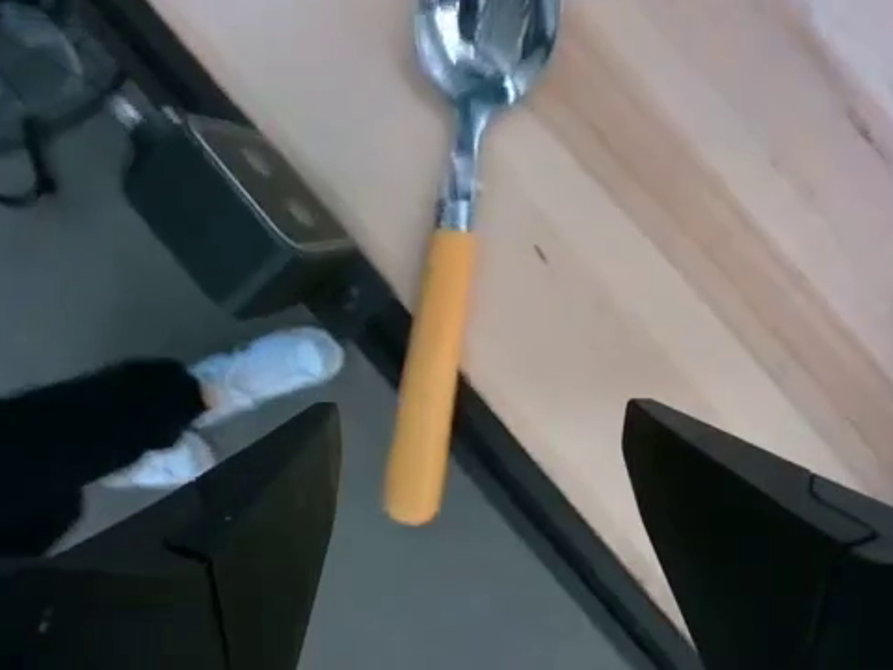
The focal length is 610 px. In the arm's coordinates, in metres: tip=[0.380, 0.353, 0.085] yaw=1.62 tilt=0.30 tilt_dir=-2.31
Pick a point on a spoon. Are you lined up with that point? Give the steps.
Spoon: at (484, 38)
Where the gripper would land: (529, 352)
Gap right in the picture ~ -0.015 m
Gap up in the picture ~ 0.094 m
Picture right, in the arm's axes = (cos(yaw), sin(yaw)) = (cos(1.62), sin(1.62)) = (-0.049, 0.999)
Picture up, in the arm's axes = (-sin(yaw), cos(yaw)) = (-0.999, -0.049)
Move = gap right * picture right + gap up * picture up = -0.015 * (-0.049, 0.999) + 0.094 * (-0.999, -0.049) = (-0.093, -0.020) m
Goal = tip + move = (0.380, 0.353) + (-0.093, -0.020) = (0.287, 0.333) m
Length of the move = sqrt((-0.093)**2 + (-0.020)**2) = 0.095 m
Lined up (within 0.02 m)? 0.095 >= 0.02, so no
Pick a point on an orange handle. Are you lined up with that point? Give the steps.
Orange handle: at (451, 278)
Where the gripper would land: (529, 352)
Gap right in the picture ~ -0.023 m
Gap up in the picture ~ 0.023 m
Picture right, in the arm's axes = (cos(yaw), sin(yaw)) = (cos(1.62), sin(1.62)) = (-0.049, 0.999)
Picture up, in the arm's axes = (-sin(yaw), cos(yaw)) = (-0.999, -0.049)
Move = gap right * picture right + gap up * picture up = -0.023 * (-0.049, 0.999) + 0.023 * (-0.999, -0.049) = (-0.022, -0.024) m
Goal = tip + move = (0.380, 0.353) + (-0.022, -0.024) = (0.358, 0.329) m
Length of the move = sqrt((-0.022)**2 + (-0.024)**2) = 0.033 m
Lined up (within 0.02 m)? 0.033 >= 0.02, so no
